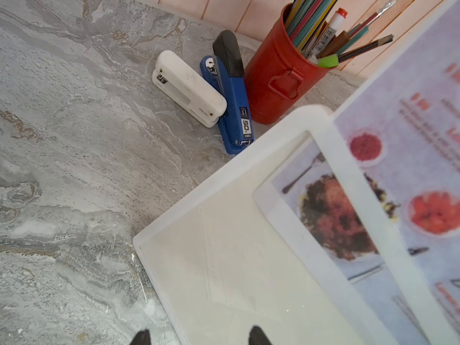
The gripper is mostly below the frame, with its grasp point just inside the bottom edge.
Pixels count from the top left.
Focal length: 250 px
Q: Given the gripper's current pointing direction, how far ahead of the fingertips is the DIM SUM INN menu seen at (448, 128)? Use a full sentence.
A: The approach-axis offset between the TCP and the DIM SUM INN menu seen at (448, 128) is 19 mm.
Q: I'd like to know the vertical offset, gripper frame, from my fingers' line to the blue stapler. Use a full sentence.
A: The gripper's vertical error to the blue stapler, expressed in its own frame, is 85 mm up.
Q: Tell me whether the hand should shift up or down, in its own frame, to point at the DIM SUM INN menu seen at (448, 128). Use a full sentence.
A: To aim directly at the DIM SUM INN menu seen at (448, 128), the end effector must shift, in its own frame, up.
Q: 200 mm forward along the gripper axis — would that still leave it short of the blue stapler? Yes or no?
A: Yes.
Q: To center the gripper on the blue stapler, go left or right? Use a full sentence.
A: With the gripper as reference, the blue stapler sits to the right.
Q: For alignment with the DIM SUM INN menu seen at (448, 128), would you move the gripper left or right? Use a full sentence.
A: In the photo, the DIM SUM INN menu seen at (448, 128) is found to the right of the gripper.
